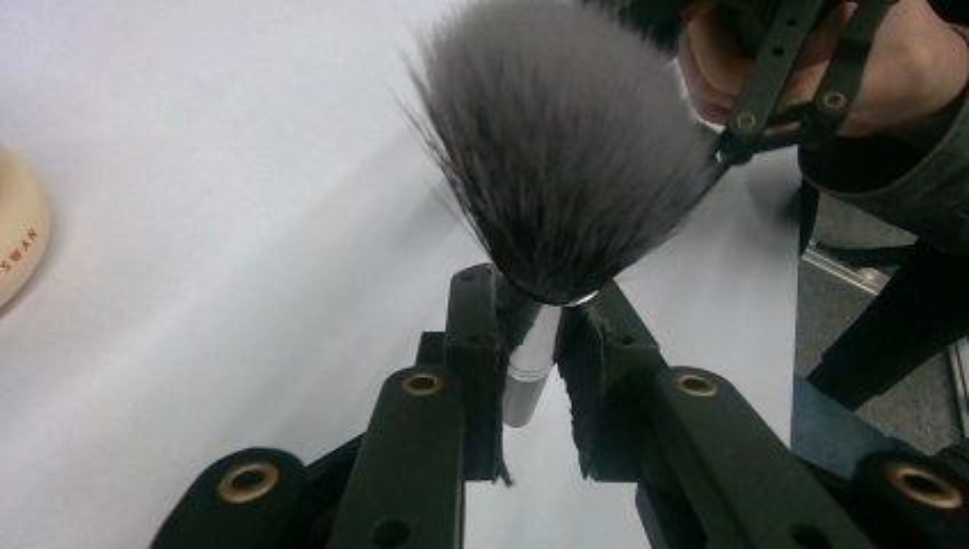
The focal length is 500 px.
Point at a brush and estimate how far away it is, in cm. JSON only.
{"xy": [570, 149], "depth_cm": 6.8}
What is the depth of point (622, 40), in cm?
7.3
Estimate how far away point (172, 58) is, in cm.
27.0
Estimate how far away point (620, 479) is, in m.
0.082
